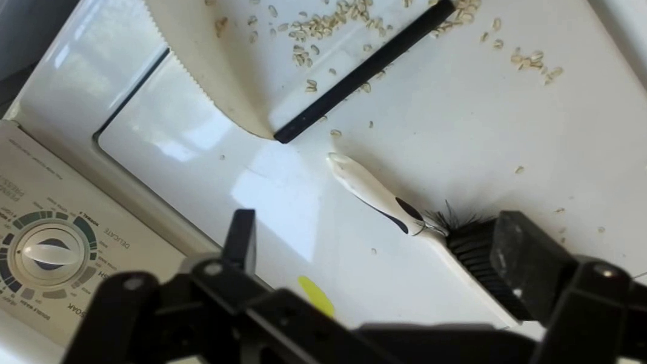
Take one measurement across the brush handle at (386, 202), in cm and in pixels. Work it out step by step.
Real span ≈ 12.7 cm
Edges: (328, 156), (421, 231)
Span in the image = √((421 - 328)² + (231 - 156)²) = 119 px
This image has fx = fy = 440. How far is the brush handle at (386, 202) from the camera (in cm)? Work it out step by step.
Depth = focal length × real span / span in the image = 440 × 12.7 / 119 = 47.0 cm
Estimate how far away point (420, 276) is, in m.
0.515
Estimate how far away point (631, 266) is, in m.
0.461
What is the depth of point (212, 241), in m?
0.551
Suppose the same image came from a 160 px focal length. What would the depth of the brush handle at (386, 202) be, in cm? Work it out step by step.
Depth = focal length × real span / span in the image = 160 × 12.7 / 119 = 17.1 cm
